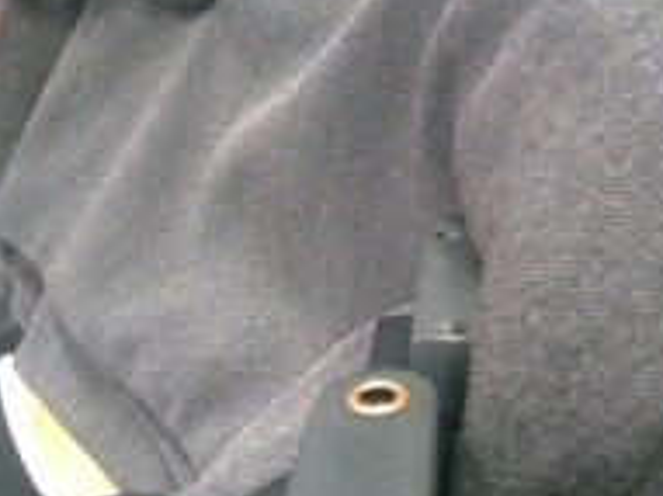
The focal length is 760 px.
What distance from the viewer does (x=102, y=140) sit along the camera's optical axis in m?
0.198

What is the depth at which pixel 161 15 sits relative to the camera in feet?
0.623

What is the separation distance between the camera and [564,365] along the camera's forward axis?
6.5 centimetres

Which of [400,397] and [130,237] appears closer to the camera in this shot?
[400,397]

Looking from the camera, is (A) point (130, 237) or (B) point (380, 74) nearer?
(B) point (380, 74)

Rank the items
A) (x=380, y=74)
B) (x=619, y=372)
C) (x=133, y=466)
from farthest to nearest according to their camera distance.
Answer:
(x=133, y=466)
(x=380, y=74)
(x=619, y=372)

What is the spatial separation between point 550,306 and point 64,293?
149 mm

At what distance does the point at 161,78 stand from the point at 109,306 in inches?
2.14

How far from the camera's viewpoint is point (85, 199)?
19.8cm

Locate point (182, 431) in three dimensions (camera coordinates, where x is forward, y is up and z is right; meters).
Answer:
(0.159, -0.036, -0.029)

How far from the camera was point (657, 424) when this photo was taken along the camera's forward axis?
0.062 meters

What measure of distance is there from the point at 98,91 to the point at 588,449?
0.169 meters

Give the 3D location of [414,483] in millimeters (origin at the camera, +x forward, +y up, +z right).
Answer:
(61, -19, 7)

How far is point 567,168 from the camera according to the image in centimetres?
6.8

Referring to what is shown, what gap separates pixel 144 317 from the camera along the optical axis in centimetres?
17.4

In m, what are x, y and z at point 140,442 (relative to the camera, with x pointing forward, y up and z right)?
(0.176, -0.042, -0.040)

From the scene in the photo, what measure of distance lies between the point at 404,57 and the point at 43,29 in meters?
0.140

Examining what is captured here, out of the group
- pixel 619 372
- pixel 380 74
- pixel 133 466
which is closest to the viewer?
pixel 619 372

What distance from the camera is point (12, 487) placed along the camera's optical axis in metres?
0.497

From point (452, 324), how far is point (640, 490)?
0.084 ft

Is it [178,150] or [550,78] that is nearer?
[550,78]

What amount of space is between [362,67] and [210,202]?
5.7cm

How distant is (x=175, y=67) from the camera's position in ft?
0.597
